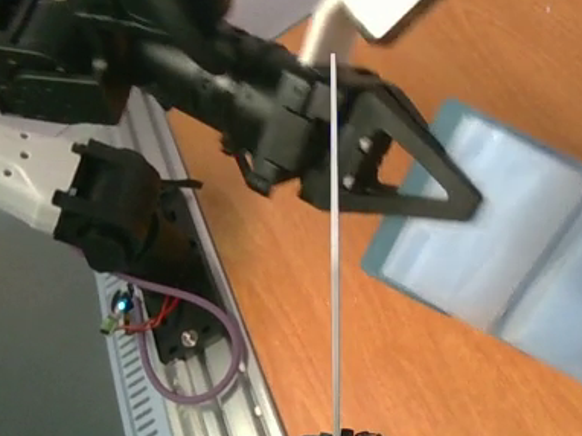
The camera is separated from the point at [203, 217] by 62 cm.
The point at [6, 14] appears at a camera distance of 34 cm.
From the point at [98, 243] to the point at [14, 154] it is 9 cm.
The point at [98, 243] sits 48 cm from the camera.
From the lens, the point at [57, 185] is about 46 cm away.
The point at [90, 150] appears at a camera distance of 48 cm.
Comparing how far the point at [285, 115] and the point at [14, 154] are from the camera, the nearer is the point at [285, 115].
